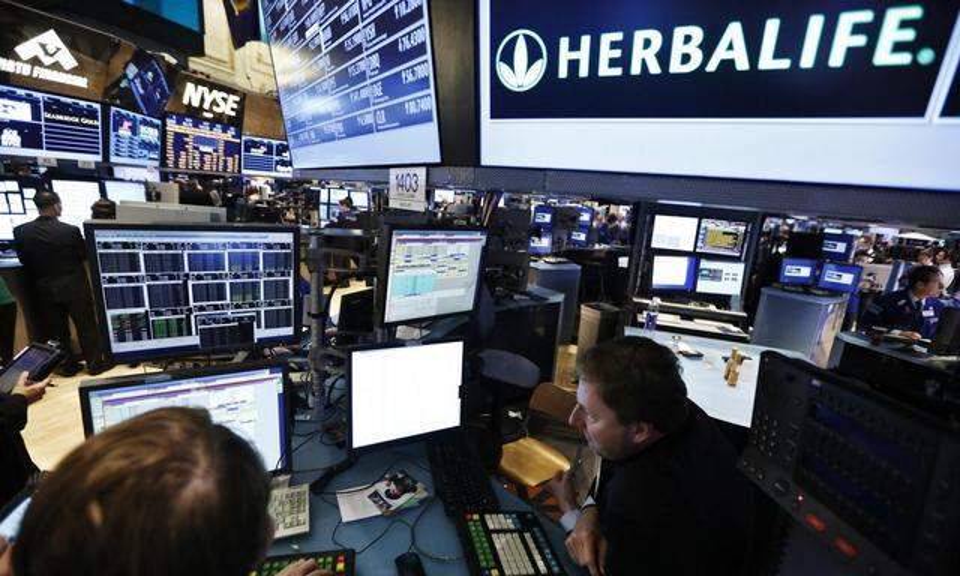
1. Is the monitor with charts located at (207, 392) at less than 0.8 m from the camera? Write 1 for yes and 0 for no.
0
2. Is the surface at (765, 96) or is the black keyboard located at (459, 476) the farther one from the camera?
black keyboard located at (459, 476)
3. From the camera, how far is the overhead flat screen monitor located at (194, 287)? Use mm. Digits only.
1103
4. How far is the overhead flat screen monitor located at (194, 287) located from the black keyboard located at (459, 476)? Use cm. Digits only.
72.6
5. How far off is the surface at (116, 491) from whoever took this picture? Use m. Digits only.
0.563
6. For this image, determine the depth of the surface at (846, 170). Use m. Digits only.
0.696
